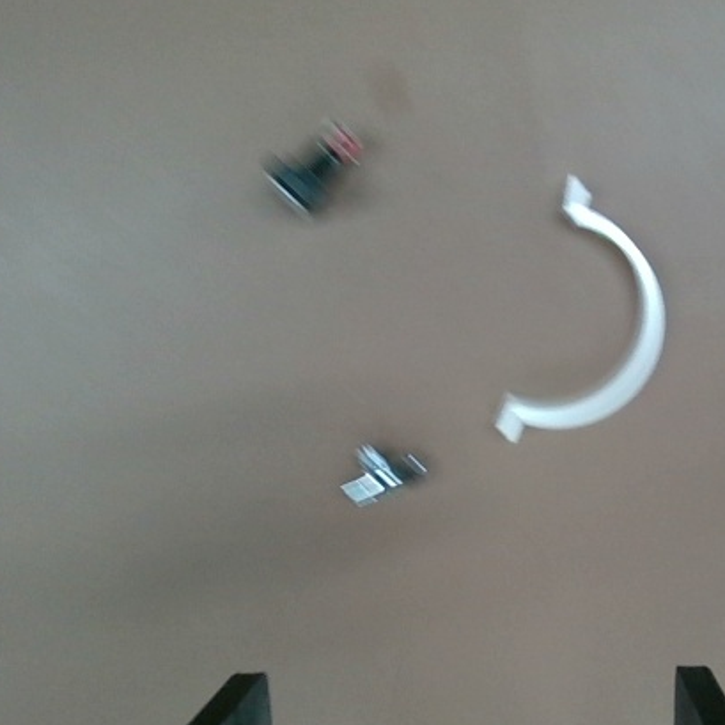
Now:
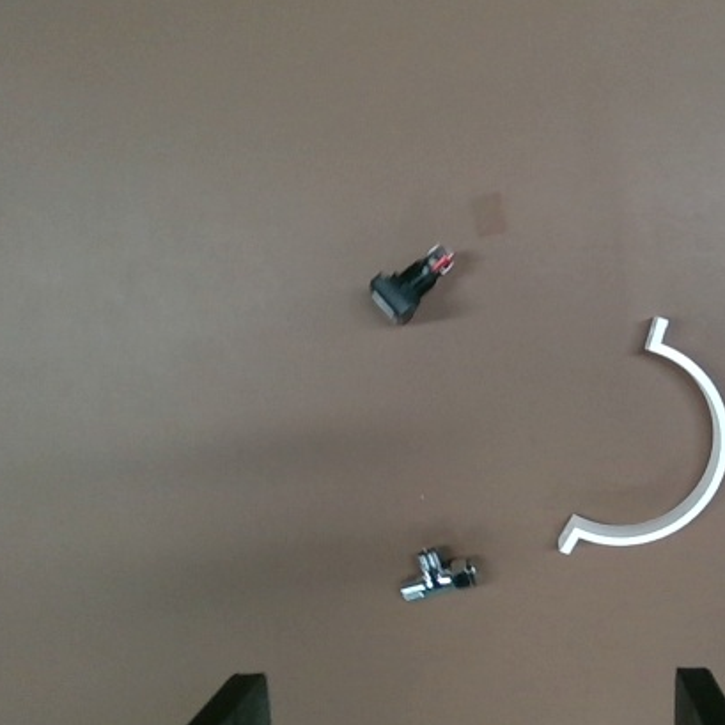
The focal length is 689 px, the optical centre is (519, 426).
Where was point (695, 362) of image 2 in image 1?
[619, 228]
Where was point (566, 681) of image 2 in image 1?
[523, 564]
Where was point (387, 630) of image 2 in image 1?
[338, 535]
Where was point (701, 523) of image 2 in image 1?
[639, 393]
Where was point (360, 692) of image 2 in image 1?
[320, 600]
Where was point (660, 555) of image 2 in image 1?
[604, 429]
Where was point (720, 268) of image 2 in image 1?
[635, 126]
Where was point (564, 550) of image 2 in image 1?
[511, 439]
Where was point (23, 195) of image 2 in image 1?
out of view
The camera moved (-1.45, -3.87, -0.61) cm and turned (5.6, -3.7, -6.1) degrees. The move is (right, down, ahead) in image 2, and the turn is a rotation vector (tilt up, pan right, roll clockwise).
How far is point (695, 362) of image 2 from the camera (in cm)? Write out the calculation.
Same point in image 1: (619, 228)
Lens distortion: small
Corrected for the turn = (619, 228) rotated by (-5.6, 3.7, 6.1) degrees = (679, 311)
Shift in y = 311 - 362 = -51 px
Pixels from centre = 311 - 426 = -115 px
Depth = (focal length * move down - pixels from centre * move ahead) / shift = (689 * (-3.87) - (-115) * (-0.61)) / (-51) = (-2666.43 - 70.15) / (-51) = -2736.58 / (-51) = 53.7 cm
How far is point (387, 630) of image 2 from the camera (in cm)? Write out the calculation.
Same point in image 1: (338, 535)
Lens distortion: small
Corrected for the turn = (338, 535) rotated by (-5.6, 3.7, 6.1) degrees = (368, 585)
Shift in y = 585 - 630 = -45 px
Pixels from centre = 585 - 426 = 159 px
Depth = (focal length * move down - pixels from centre * move ahead) / shift = (689 * (-3.87) - 159 * (-0.61)) / (-45) = (-2666.43 - (-96.99)) / (-45) = -2569.44 / (-45) = 57.1 cm
